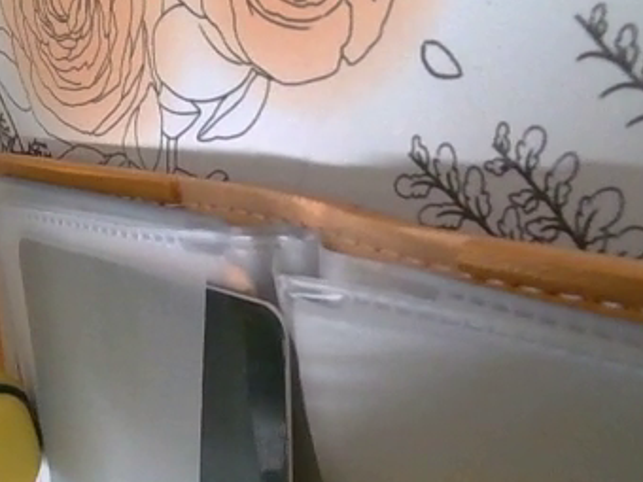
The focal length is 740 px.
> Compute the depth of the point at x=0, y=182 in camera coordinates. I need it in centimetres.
12.2 cm
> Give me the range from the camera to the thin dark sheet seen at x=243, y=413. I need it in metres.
0.088 m
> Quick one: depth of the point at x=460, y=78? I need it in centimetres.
6.9 cm
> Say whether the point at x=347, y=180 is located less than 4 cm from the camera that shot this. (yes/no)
no
